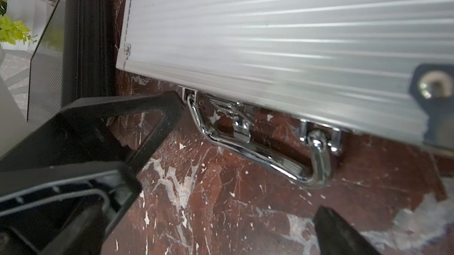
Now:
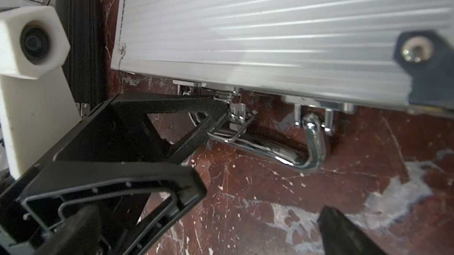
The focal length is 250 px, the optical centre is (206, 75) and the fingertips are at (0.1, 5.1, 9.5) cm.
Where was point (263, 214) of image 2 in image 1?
[278, 225]
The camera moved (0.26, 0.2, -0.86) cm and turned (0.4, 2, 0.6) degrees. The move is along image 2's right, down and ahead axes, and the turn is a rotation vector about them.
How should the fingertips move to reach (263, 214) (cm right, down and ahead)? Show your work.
In image 1: (278, 225)
Lens distortion: small
Corrected for the turn = (278, 225) rotated by (-0.4, -2, -0.6) degrees = (270, 225)
Disparity in y = 225 - 214 = 11 px
Pixels from centre = 225 - 75 = 150 px
Depth = (focal length * move down - pixels from centre * move ahead) / disparity = (250 * 0.2 - 150 * (-0.86)) / 11 = (50 - (-129)) / 11 = 179 / 11 = 16.3 cm
Right of the camera ≈ 3.8 cm
Down from the camera ≈ 8.5 cm
From the fingertips = (right, down, depth) - fingertips = (3.8, 8.5, 16.3) - (0.1, 5.1, 9.5) = (3.7, 3.4, 6.8) cm
Is that point where the fingertips would close? no
